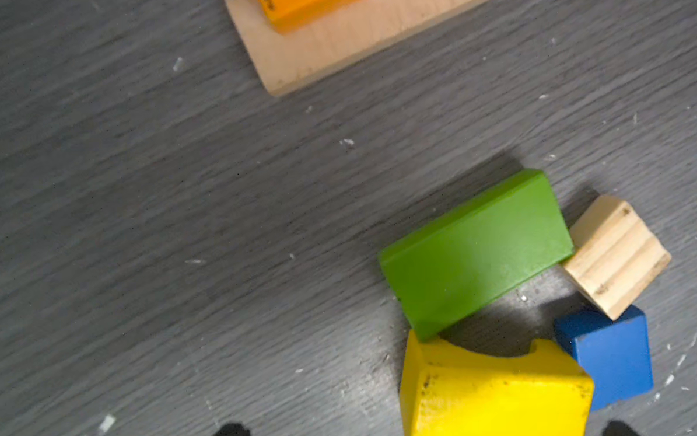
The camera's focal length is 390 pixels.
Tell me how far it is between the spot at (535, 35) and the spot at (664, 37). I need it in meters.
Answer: About 0.049 meters apart.
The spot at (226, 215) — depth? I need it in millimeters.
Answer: Its depth is about 136 millimeters.
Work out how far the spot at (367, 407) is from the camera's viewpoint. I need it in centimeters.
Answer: 14.8 centimeters from the camera.
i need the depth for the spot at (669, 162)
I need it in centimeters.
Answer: Somewhere near 12.8 centimeters.
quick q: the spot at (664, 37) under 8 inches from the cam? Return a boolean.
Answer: True
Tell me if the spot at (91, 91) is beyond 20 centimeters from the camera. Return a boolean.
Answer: False
